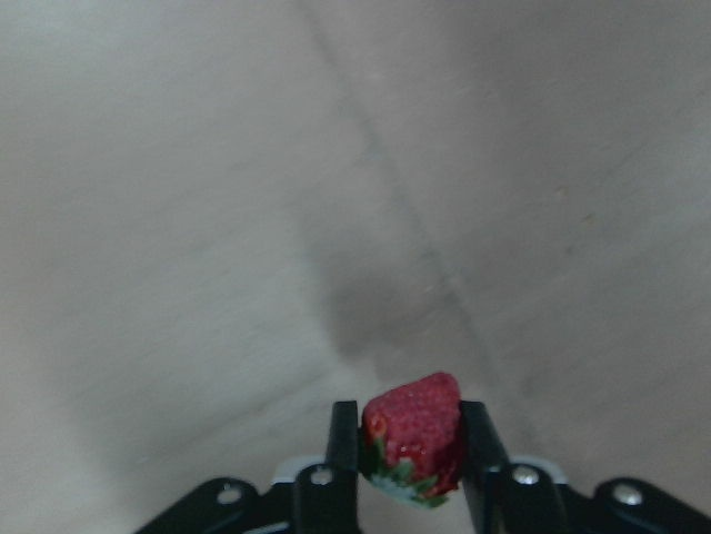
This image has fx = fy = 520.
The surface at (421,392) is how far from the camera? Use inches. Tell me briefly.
In camera coordinates, the surface at (421,392) has a depth of 5.7 inches.
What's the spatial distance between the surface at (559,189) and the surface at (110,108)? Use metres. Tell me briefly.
The surface at (559,189) and the surface at (110,108) sit about 0.170 metres from each other.
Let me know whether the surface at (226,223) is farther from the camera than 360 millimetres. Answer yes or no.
no
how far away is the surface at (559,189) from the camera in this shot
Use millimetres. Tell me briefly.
The distance from the camera to the surface at (559,189) is 191 millimetres.
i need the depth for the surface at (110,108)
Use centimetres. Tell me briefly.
Looking through the camera, the surface at (110,108) is about 19.4 centimetres away.
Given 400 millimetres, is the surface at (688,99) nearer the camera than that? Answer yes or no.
yes
